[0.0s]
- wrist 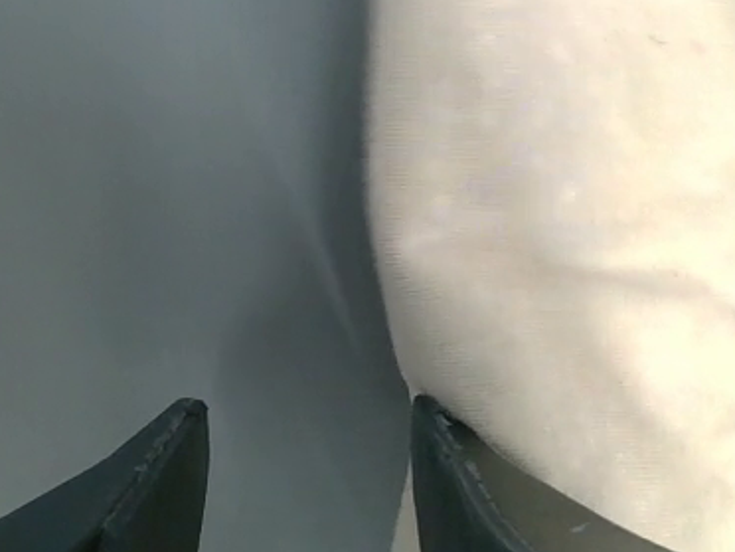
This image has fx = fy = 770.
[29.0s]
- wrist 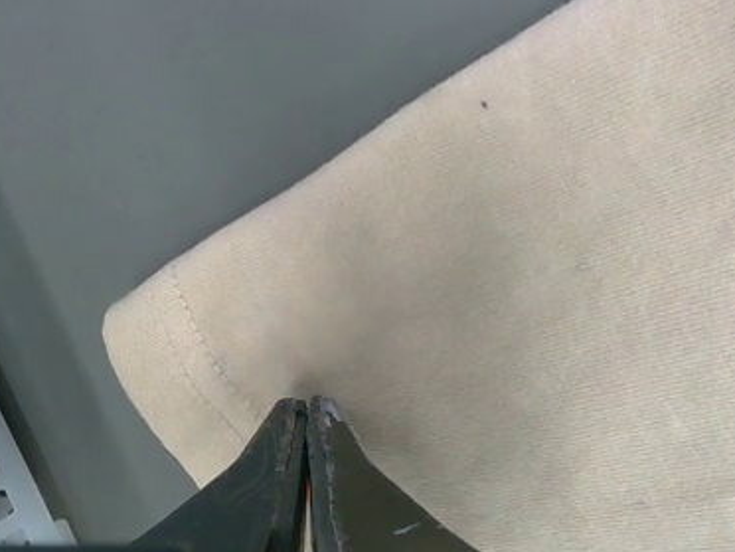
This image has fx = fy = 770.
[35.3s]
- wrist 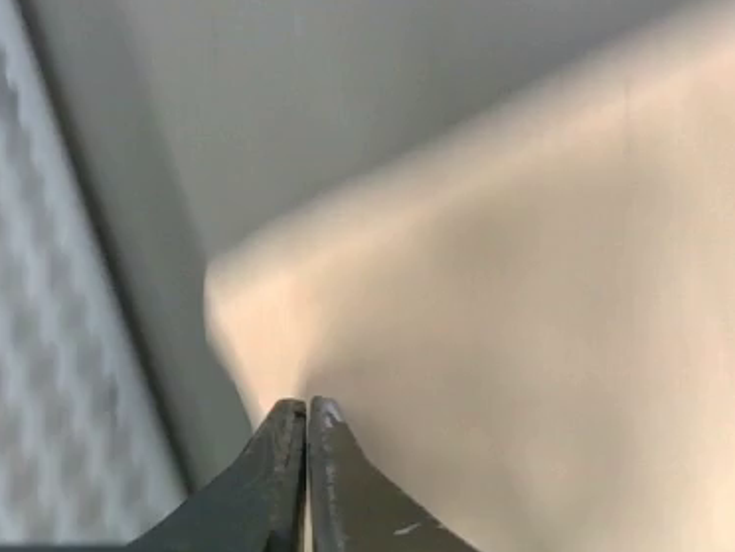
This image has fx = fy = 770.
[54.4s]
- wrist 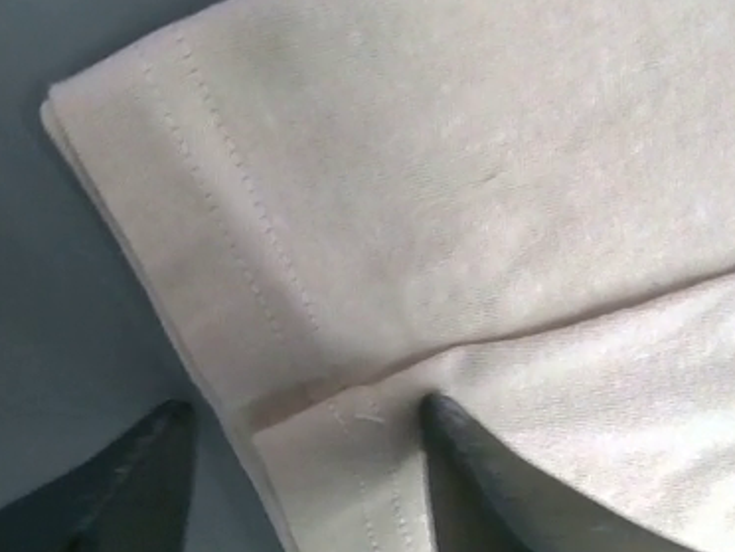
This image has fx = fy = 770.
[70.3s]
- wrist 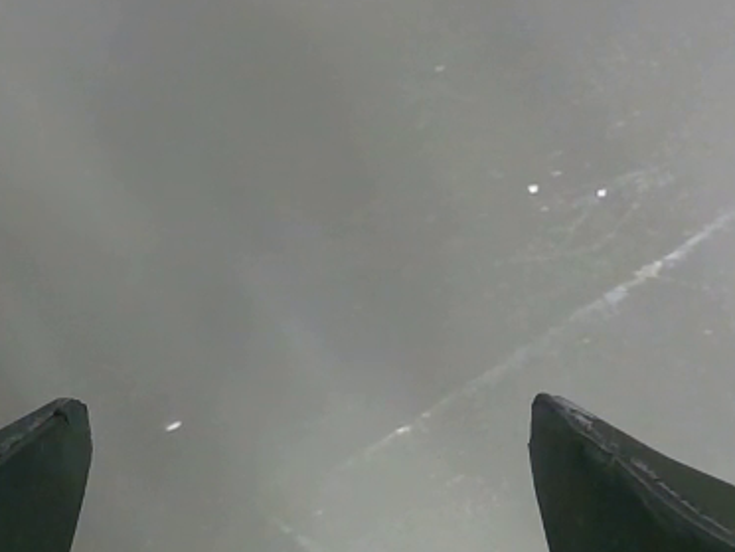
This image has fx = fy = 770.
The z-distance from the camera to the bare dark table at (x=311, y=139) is 23 cm.
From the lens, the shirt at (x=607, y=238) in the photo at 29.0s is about 12 cm away.
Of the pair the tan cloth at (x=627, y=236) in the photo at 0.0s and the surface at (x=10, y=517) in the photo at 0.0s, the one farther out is the tan cloth at (x=627, y=236) in the photo at 0.0s.
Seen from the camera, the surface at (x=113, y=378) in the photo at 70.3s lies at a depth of 22 cm.
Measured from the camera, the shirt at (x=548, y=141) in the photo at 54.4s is 14 cm away.
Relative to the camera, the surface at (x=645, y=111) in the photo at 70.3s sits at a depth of 24 cm.
